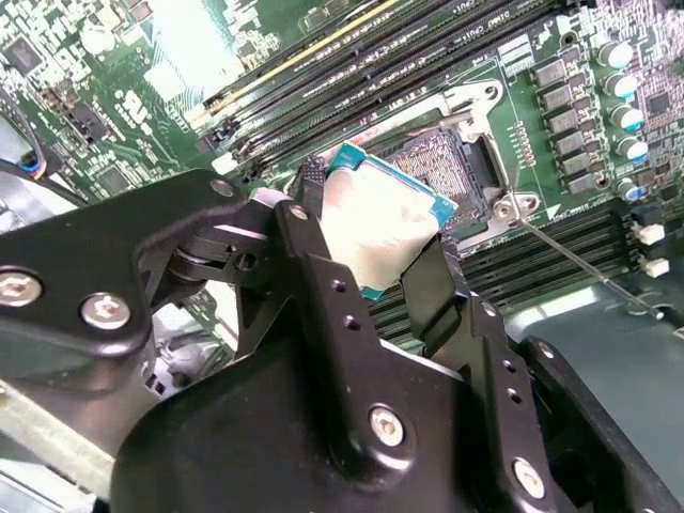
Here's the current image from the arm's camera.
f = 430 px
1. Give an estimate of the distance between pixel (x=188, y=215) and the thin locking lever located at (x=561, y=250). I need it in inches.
7.1 in
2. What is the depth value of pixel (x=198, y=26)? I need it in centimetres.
16.2 cm
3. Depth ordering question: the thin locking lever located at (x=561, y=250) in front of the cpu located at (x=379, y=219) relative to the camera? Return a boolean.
false
